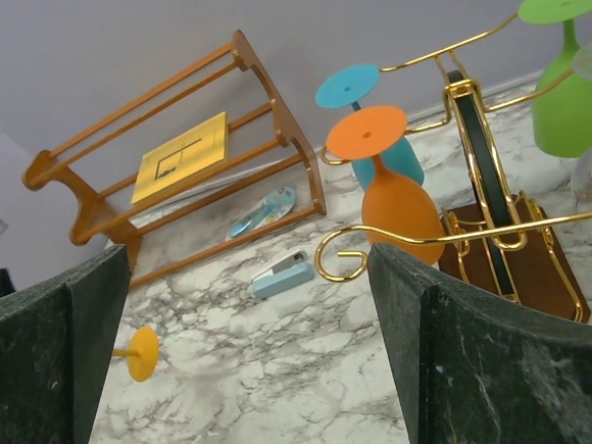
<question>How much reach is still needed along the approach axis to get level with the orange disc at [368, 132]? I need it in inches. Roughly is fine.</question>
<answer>8 inches</answer>
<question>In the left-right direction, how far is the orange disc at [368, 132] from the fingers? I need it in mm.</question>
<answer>right: 103 millimeters</answer>
